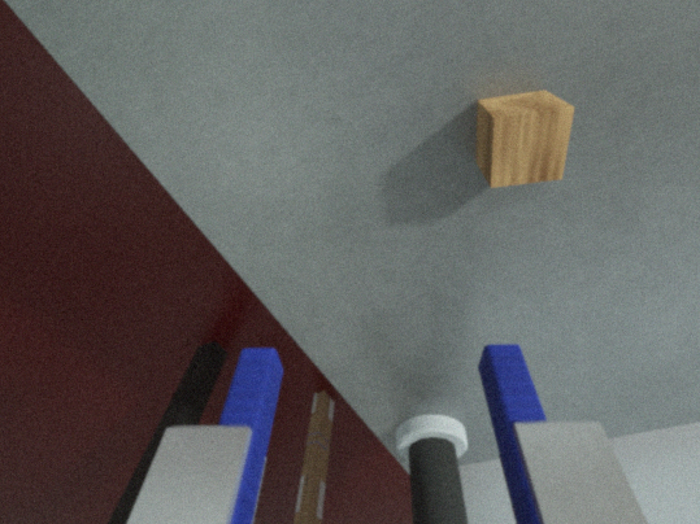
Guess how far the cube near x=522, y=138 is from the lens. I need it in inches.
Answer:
About 8 in.
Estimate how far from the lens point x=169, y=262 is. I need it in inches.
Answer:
I'd say 49 in.
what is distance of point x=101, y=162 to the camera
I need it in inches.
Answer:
41 in, roughly.
